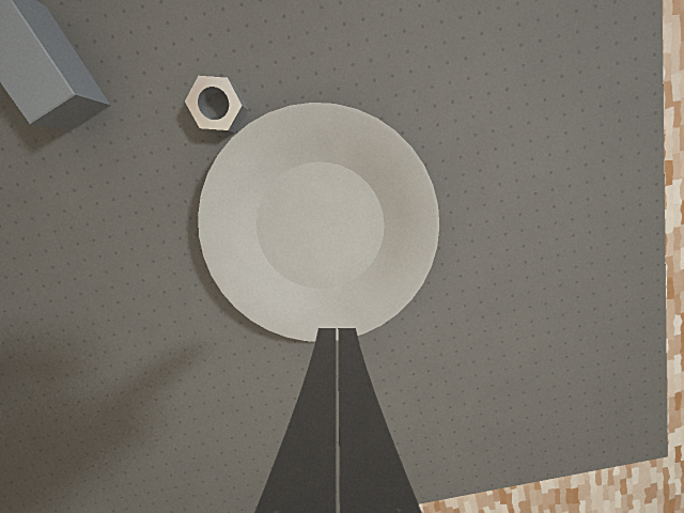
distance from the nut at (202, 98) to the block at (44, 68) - 0.087 metres
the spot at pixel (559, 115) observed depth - 0.252 metres
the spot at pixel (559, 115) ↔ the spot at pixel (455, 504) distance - 1.283 metres
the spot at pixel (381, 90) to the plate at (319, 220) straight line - 0.100 metres
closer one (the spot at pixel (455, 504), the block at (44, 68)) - the block at (44, 68)
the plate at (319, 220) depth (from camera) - 0.263 metres
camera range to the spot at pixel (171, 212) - 0.265 metres
